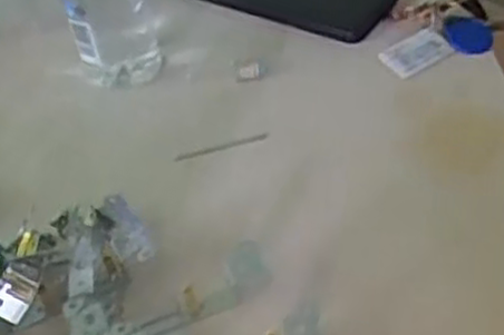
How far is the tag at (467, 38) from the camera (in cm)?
60.0
